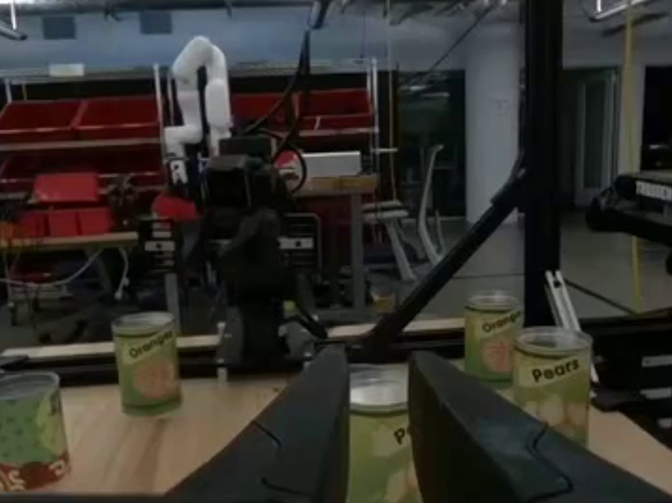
What's the left-right separation from the fingertips to the green-labelled can at column 552, row 349? Report lengths in centimetres. Roughly is fine. Tell me briefly.
Should be 18 centimeters to the right.

Given the gripper's current pointing direction, how far ahead of the fingertips is the yellowish-green can at column 381, row 496? Report lengths in centimetres. Roughly is fine. Tell me briefly.
26 centimeters along the approach axis.

how far do the fingers have to go forward to get to the green-labelled can at column 552, row 349
Report lengths in centimetres. Roughly is fine. Tell me briefly.
37 centimeters more.

Need the vertical delta between the gripper's pointing axis and the yellowish-green can at column 381, row 496 in tool coordinates. Report lengths in centimetres. Roughly is fine. Tell me briefly.
24 centimeters down.

